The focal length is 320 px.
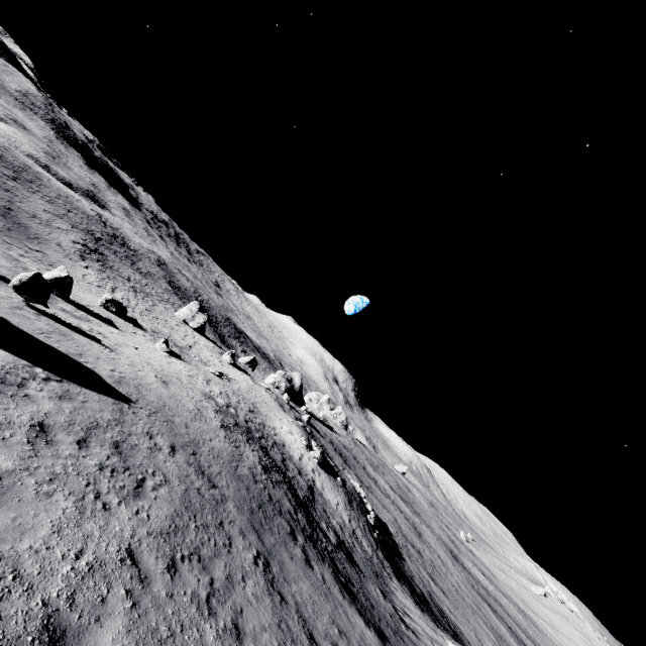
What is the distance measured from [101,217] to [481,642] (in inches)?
4085

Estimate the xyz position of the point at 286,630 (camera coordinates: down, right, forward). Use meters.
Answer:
(7.92, -0.95, 8.32)

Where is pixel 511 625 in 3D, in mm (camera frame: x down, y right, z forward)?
(57999, 36116, 61969)

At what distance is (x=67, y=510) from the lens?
6551 millimetres

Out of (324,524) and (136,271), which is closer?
(324,524)

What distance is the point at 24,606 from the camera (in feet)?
15.1

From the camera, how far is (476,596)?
58.5m

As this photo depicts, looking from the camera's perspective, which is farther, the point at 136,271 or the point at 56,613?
the point at 136,271

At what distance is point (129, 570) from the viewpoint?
634cm

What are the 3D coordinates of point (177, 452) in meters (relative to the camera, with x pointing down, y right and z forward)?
(4.98, -5.60, 12.40)

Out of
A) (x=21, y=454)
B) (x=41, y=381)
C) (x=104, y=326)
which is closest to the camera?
(x=21, y=454)

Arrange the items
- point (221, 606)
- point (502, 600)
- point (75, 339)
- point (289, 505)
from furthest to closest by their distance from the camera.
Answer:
point (502, 600)
point (289, 505)
point (75, 339)
point (221, 606)

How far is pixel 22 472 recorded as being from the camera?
6.58m

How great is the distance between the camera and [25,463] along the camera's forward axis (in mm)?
6828

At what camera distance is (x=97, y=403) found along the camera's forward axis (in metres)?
11.3

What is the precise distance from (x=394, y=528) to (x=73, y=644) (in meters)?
54.4

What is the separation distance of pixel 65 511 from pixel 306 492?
1951 cm

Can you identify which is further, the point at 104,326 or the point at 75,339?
the point at 104,326

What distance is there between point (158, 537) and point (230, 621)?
97.0 inches

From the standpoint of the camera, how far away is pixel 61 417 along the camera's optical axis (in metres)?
9.10

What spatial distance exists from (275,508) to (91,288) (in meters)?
39.3

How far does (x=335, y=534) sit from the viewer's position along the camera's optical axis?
20797mm

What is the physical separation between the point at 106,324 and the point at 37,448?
23.2 meters
